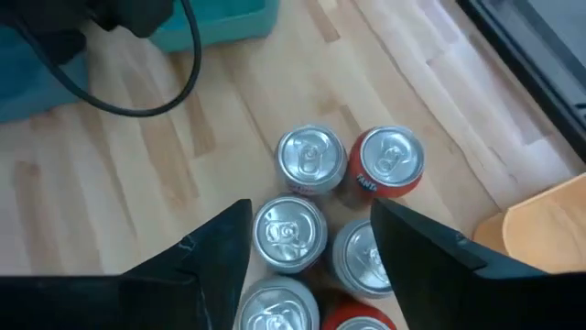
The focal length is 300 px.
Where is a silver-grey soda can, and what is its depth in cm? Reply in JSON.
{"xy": [357, 264], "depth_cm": 22.7}
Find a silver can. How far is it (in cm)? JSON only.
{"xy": [309, 155], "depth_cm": 25.0}
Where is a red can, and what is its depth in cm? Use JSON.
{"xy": [387, 157], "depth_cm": 24.9}
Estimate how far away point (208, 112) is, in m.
0.398
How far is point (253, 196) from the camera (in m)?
0.365
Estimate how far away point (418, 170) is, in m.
0.246
